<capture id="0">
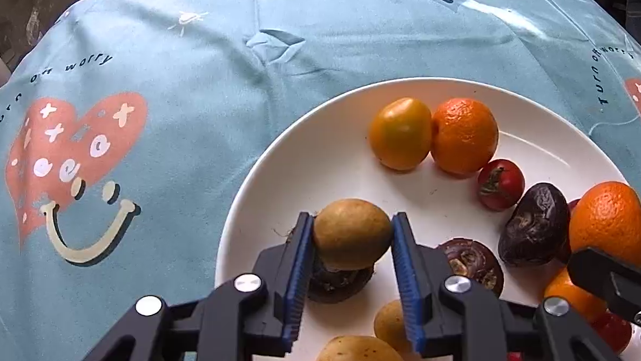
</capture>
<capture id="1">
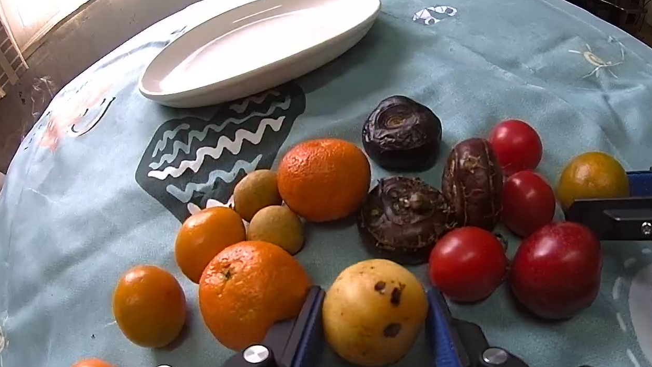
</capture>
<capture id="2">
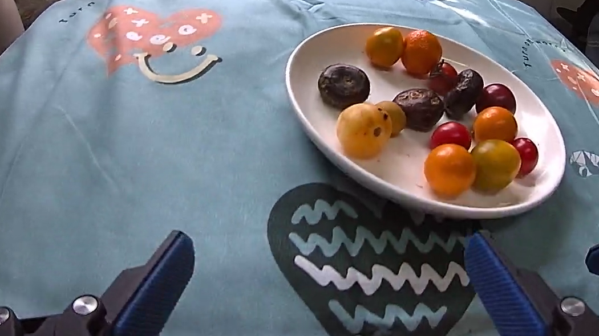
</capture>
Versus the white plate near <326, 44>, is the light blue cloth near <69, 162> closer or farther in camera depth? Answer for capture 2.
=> Closer
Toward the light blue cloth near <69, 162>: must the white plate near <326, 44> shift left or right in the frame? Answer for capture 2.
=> Left
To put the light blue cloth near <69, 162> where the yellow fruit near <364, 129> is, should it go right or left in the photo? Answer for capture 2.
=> Right
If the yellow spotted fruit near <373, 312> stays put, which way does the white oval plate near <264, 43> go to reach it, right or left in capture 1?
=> Right
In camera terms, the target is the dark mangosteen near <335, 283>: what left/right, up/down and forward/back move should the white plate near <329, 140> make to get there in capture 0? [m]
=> Right by 0.006 metres; down by 0.064 metres; back by 0.055 metres
